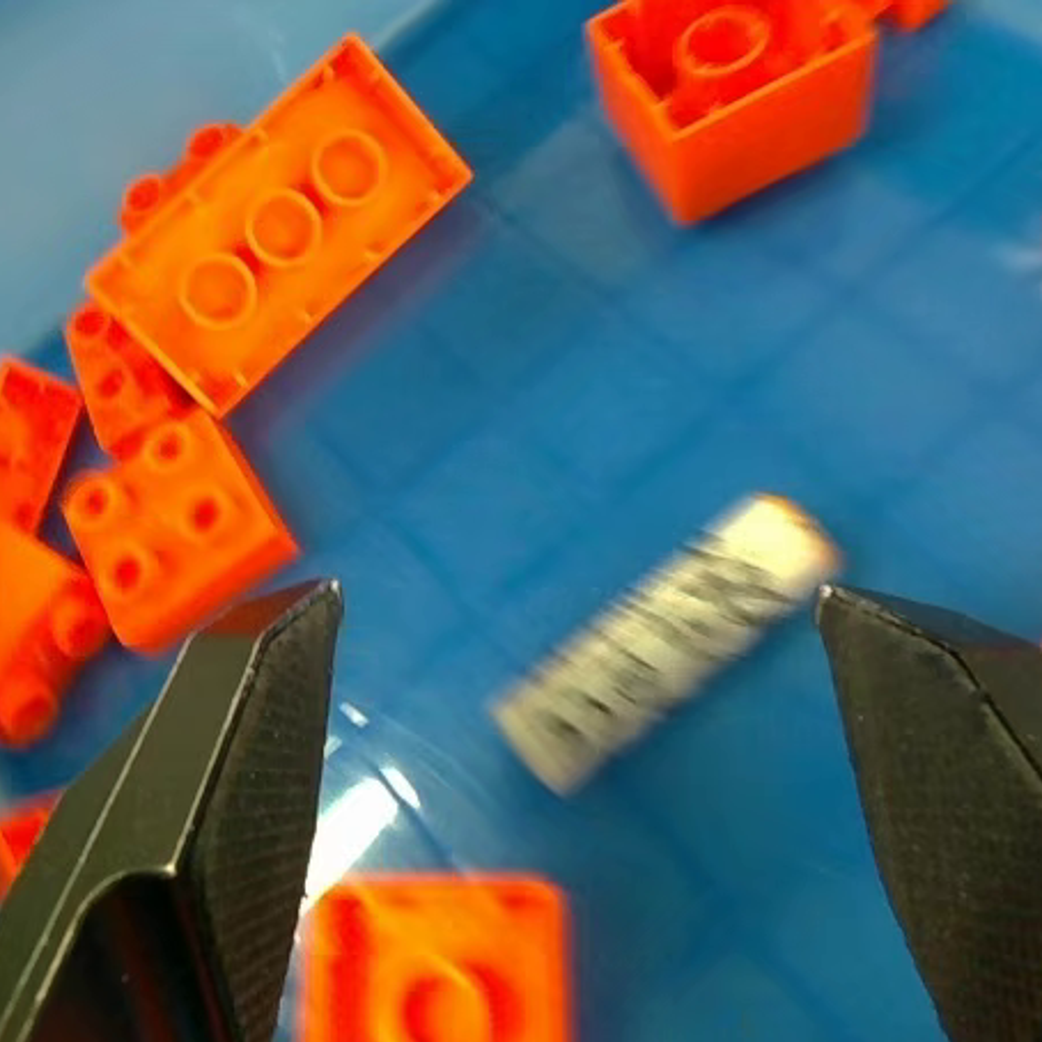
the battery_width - 1.6cm
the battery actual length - 5.3cm
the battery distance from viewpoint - 12.5cm
